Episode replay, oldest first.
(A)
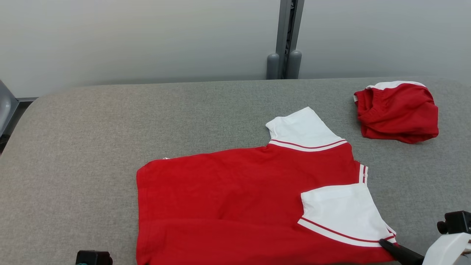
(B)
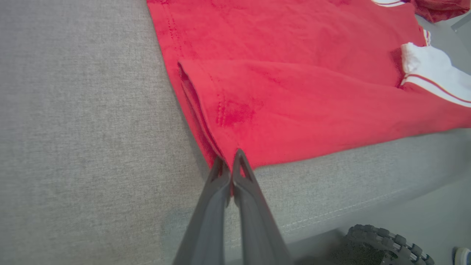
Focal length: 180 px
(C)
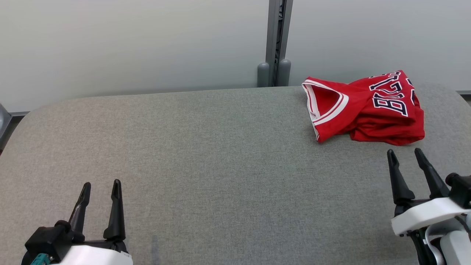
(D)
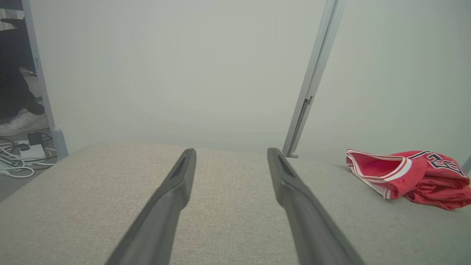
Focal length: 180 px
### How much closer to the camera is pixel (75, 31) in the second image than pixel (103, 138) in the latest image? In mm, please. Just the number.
597

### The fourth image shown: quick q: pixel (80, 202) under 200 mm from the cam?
No

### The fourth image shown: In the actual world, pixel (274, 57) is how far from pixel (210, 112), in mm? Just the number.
316

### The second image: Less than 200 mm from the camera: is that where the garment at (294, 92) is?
Yes

